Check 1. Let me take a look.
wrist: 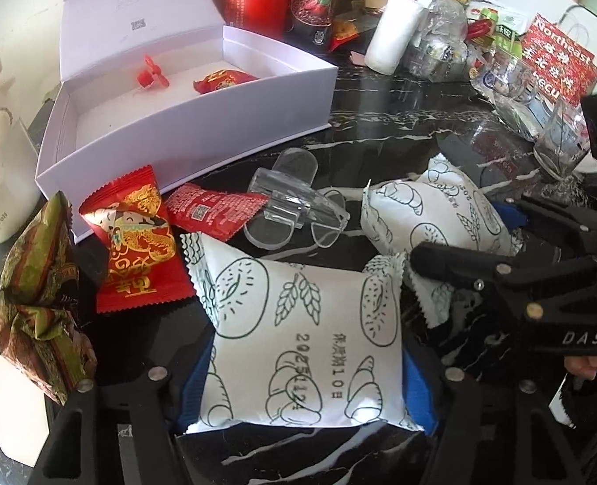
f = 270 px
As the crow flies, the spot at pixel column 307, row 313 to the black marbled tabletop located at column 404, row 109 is 28.6 cm.
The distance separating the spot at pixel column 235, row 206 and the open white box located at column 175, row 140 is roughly 6.4 cm.
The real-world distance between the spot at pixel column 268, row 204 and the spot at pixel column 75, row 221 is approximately 12.9 cm.
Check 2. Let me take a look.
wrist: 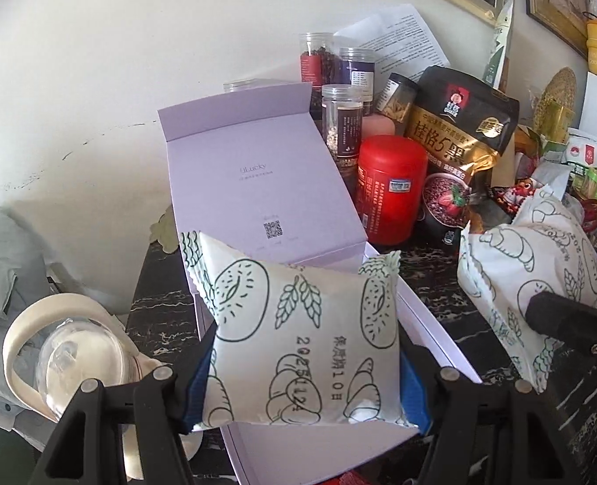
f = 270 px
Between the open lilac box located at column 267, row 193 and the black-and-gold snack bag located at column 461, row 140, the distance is 28.5 cm.
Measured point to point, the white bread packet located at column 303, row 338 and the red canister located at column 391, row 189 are 31.3 cm apart.
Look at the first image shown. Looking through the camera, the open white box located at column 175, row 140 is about 14.7 cm away.
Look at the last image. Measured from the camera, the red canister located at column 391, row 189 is 34.6 cm away.
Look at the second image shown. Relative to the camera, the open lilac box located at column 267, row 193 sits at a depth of 33.7 cm.
